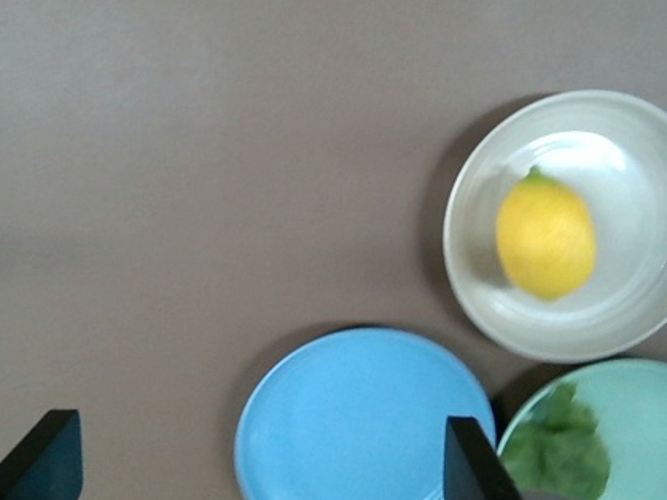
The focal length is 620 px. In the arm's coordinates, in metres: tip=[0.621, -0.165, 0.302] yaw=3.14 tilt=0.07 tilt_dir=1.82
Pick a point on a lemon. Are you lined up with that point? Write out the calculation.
Lemon: at (543, 236)
Going straight down, the gripper lands at: (282, 233)
Gap right in the picture: about 0.175 m
Gap up in the picture: about 0.003 m
Picture right, in the arm's axes = (cos(yaw), sin(yaw)) = (cos(3.14), sin(3.14)) = (-1.000, 0.002)
Picture up, in the arm's axes = (-sin(yaw), cos(yaw)) = (-0.002, -1.000)
Move = gap right * picture right + gap up * picture up = 0.175 * (-1.000, 0.002) + 0.003 * (-0.002, -1.000) = (-0.175, -0.003) m
Goal = tip + move = (0.621, -0.165) + (-0.175, -0.003) = (0.446, -0.168) m
Length of the move = sqrt((-0.175)^2 + (-0.003)^2) = 0.175 m
Lined up (within 0.02 m)? 0.175 >= 0.02, so no
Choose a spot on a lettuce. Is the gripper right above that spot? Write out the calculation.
Lettuce: at (559, 451)
Going straight down, the gripper lands at: (282, 233)
Gap right in the picture: about 0.211 m
Gap up in the picture: about -0.177 m
Picture right, in the arm's axes = (cos(yaw), sin(yaw)) = (cos(3.14), sin(3.14)) = (-1.000, 0.002)
Picture up, in the arm's axes = (-sin(yaw), cos(yaw)) = (-0.002, -1.000)
Move = gap right * picture right + gap up * picture up = 0.211 * (-1.000, 0.002) + (-0.177) * (-0.002, -1.000) = (-0.211, 0.177) m
Goal = tip + move = (0.621, -0.165) + (-0.211, 0.177) = (0.410, 0.012) m
Length of the move = sqrt((-0.211)^2 + 0.177^2) = 0.275 m
Lined up (within 0.02 m)? 0.275 >= 0.02, so no
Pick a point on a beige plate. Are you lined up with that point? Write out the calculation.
Beige plate: at (656, 167)
Going straight down, the gripper lands at: (282, 233)
Gap right in the picture: about 0.272 m
Gap up in the picture: about 0.043 m
Picture right, in the arm's axes = (cos(yaw), sin(yaw)) = (cos(3.14), sin(3.14)) = (-1.000, 0.002)
Picture up, in the arm's axes = (-sin(yaw), cos(yaw)) = (-0.002, -1.000)
Move = gap right * picture right + gap up * picture up = 0.272 * (-1.000, 0.002) + 0.043 * (-0.002, -1.000) = (-0.272, -0.042) m
Goal = tip + move = (0.621, -0.165) + (-0.272, -0.042) = (0.349, -0.207) m
Length of the move = sqrt((-0.272)^2 + (-0.042)^2) = 0.275 m
Lined up (within 0.02 m)? 0.275 >= 0.02, so no
